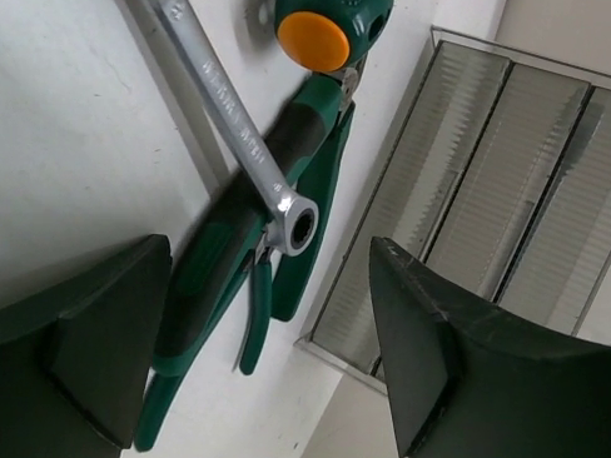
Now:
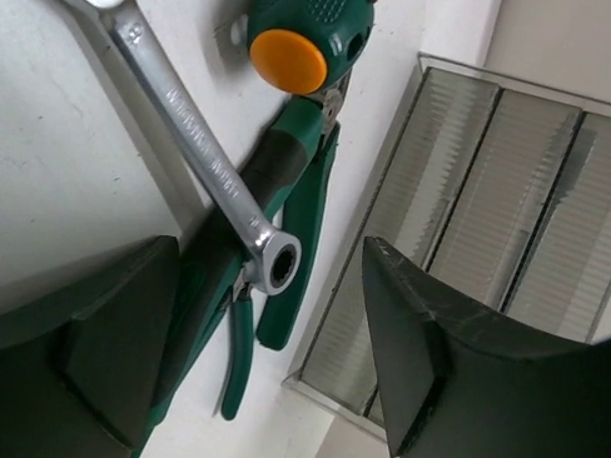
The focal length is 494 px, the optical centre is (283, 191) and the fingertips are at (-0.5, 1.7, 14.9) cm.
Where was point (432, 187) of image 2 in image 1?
[441, 158]
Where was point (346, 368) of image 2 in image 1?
[354, 330]
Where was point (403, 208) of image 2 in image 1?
[412, 179]
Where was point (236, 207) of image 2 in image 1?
[261, 172]
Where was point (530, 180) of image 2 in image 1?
[537, 153]
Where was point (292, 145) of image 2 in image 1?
[312, 118]
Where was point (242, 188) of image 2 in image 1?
[267, 154]
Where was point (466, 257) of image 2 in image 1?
[472, 227]
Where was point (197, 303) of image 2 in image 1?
[224, 262]
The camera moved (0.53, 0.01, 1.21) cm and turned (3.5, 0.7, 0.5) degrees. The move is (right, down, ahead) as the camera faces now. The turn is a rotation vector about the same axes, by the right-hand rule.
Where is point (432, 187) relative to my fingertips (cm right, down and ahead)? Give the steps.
Same point in image 1: (441, 158)
Lens distortion: small
With the camera's turn undone = (441, 158) rotated by (-3.5, -0.7, -0.5) degrees = (434, 187)
Disparity in x = 434 − 432 = 2 px, too small to triangulate
Depth ≈ 32.9 cm
Right of the camera = (x − centre x) × depth / focal length = (432 − 283) × 32.9 / 494 = 9.9 cm
Down from the camera = (y − centre y) × depth / focal length = (187 − 191) × 32.9 / 494 = -0.3 cm
Offset = (right, down, depth) − fingertips = (9.9, -0.3, 32.9) − (-0.5, 1.7, 14.9) = (10.4, -2.0, 18.0) cm
Would the fingertips close on that exact spot? no
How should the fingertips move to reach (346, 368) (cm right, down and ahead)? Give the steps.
Same point in image 1: (354, 330)
Lens distortion: small
With the camera's turn undone = (354, 330) rotated by (-3.5, -0.7, -0.5) degrees = (351, 362)
Disparity in y = 362 − 368 = -6 px, too small to triangulate
Depth ≈ 33.3 cm
Right of the camera = (x − centre x) × depth / focal length = (346 − 283) × 33.3 / 494 = 4.2 cm
Down from the camera = (y − centre y) × depth / focal length = (368 − 191) × 33.3 / 494 = 11.9 cm
Offset = (right, down, depth) − fingertips = (4.2, 11.9, 33.3) − (-0.5, 1.7, 14.9) = (4.7, 10.2, 18.4) cm
Would the fingertips close on that exact spot? no
